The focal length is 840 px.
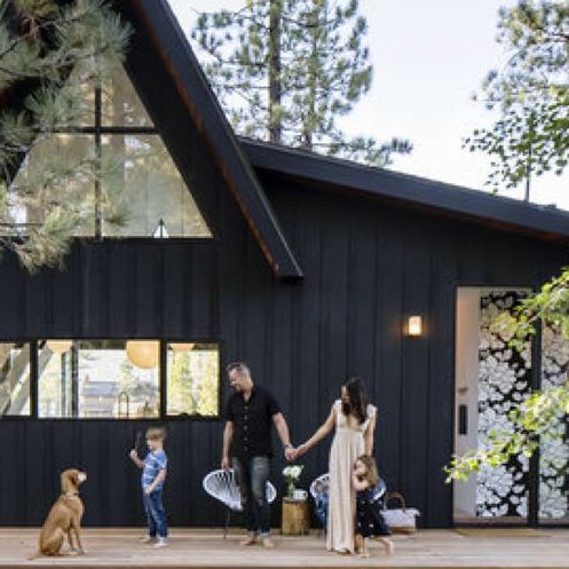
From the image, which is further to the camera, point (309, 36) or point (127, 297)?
point (309, 36)

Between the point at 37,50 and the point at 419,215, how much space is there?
3943mm

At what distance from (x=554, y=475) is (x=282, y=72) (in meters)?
9.56

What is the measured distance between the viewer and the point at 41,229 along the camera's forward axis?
4505 millimetres

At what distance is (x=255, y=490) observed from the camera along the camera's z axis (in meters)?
6.67

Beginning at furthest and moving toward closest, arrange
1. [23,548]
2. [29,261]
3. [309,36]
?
[309,36] > [23,548] > [29,261]

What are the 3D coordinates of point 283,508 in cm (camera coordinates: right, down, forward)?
(-1, 186, 710)

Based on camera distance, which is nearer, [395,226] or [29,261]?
[29,261]

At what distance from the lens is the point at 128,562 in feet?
19.5

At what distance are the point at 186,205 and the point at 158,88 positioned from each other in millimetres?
1034

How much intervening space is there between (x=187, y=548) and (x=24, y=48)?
395 cm

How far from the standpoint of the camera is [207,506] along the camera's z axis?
7.35 m

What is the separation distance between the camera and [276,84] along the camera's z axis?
15.1m

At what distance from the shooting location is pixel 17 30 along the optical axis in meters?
5.58

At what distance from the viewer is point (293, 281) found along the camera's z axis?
734cm

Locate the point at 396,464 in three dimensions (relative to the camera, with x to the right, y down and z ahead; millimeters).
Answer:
(973, 1562, 7461)

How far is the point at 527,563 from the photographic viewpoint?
6.16 m

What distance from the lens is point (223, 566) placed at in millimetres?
5924

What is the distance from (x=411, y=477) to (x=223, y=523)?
1.68 meters

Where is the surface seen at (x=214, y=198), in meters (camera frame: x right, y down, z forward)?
(-0.61, -0.75, 7.26)

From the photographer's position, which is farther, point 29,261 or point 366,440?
point 366,440

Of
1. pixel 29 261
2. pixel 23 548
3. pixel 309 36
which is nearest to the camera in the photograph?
pixel 29 261

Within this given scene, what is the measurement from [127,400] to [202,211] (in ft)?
5.84
